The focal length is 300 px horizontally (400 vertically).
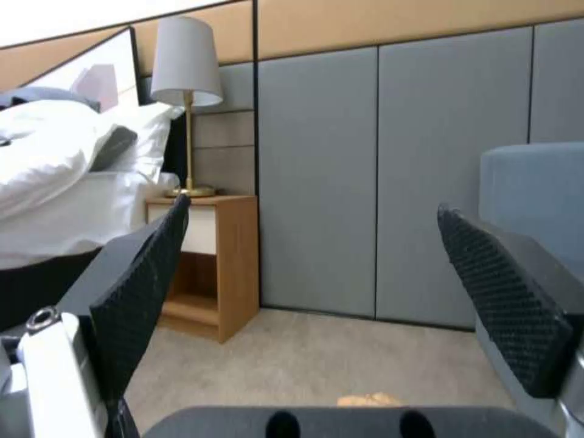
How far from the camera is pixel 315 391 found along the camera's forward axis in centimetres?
86.9

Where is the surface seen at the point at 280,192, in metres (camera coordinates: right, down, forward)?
(-0.055, -0.098, 1.389)

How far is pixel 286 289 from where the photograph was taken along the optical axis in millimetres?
1422

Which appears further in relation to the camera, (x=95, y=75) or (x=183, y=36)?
(x=95, y=75)

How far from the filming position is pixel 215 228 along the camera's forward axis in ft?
3.633

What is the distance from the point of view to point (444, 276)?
1.202 metres

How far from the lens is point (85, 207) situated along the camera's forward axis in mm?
988

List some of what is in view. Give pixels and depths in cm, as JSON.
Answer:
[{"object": "grey wall panels", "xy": [390, 170], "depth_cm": 123.8}]

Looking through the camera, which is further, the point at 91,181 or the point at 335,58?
the point at 335,58

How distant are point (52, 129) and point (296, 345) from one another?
100.1 centimetres

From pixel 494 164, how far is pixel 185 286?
53.14 inches

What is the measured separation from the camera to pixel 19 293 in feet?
2.715

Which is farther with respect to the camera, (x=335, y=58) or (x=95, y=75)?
(x=95, y=75)

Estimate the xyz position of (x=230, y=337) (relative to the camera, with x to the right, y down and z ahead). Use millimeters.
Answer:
(-246, 349, 1189)

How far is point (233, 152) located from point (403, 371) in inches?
39.34

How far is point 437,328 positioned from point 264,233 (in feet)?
2.648

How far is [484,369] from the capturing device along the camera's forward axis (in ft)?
3.115

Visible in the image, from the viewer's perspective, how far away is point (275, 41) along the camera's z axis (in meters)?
1.342
